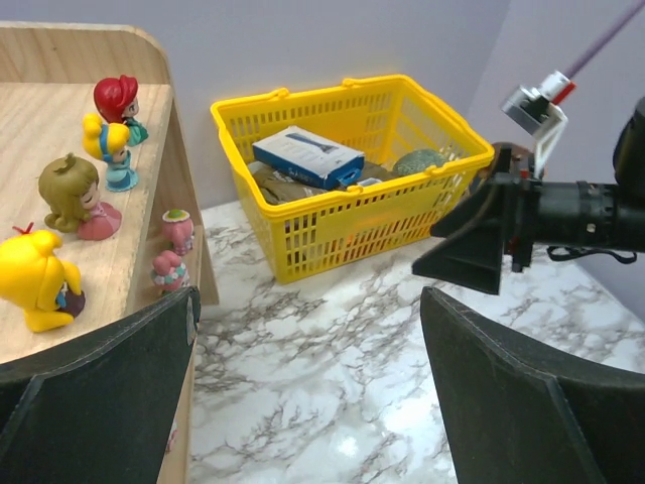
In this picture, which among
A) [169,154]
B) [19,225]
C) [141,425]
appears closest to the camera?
[141,425]

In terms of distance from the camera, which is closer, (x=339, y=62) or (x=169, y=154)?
(x=169, y=154)

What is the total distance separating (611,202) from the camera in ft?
1.018

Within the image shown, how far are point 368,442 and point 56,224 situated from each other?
0.527 meters

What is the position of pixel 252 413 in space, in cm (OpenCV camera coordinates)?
(-11.3, 26.0, 61.3)

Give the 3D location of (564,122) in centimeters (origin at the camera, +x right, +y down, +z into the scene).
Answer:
(18.7, -9.7, 30.5)

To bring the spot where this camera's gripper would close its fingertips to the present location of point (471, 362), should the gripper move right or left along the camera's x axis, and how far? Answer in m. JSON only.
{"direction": "right", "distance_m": 0.043}

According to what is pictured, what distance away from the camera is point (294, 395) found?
25.03 inches

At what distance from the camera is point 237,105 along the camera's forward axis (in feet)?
2.467

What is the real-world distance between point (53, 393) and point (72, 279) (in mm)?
182

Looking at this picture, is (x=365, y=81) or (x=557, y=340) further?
(x=365, y=81)

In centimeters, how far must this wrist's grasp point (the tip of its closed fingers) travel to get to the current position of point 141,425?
6.8

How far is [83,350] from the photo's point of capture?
0.088 meters

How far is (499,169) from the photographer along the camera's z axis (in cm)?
39.4

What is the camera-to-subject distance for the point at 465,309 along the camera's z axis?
0.115m

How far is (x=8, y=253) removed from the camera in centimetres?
19.3

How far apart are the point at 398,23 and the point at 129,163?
0.696m

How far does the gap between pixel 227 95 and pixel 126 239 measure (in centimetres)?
55.9

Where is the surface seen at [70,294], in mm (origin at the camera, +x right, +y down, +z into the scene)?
(-146, 28, 224)

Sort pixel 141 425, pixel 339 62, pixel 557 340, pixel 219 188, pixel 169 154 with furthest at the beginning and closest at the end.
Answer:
pixel 219 188, pixel 339 62, pixel 557 340, pixel 169 154, pixel 141 425

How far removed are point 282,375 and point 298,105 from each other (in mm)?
530

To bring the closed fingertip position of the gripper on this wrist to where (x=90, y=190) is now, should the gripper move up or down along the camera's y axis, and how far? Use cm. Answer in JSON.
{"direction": "up", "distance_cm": 5.5}

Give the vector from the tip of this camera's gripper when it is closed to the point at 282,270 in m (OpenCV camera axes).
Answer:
(-0.072, 0.025, 0.579)

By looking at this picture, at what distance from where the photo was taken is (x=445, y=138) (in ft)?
2.631

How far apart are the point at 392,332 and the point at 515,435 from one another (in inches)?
26.30

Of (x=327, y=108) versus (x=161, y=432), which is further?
(x=327, y=108)

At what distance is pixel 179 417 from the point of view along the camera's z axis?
398mm
